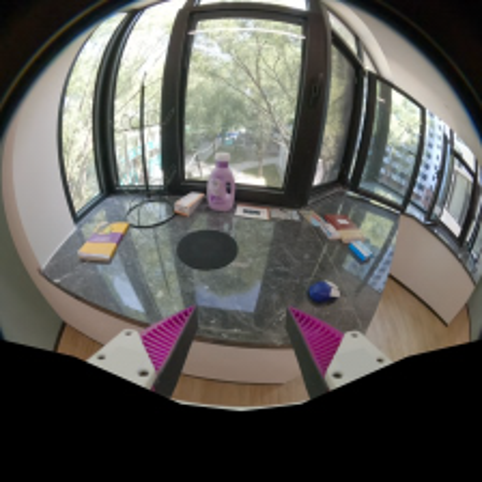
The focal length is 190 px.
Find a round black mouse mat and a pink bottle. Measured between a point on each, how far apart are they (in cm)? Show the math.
Round black mouse mat: at (207, 250), depth ≈ 65.9 cm
Pink bottle: at (220, 183), depth ≈ 80.5 cm
Offset across the image ≈ 28.7 cm
Depth offset = 80.5 − 65.9 = 14.6 cm
Straight-line distance = √(offset across the image² + depth offset²) = √(28.7² + 14.6²) = 32.2 cm
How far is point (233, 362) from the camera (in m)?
0.69
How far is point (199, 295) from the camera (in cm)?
50.2
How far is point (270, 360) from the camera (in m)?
0.64
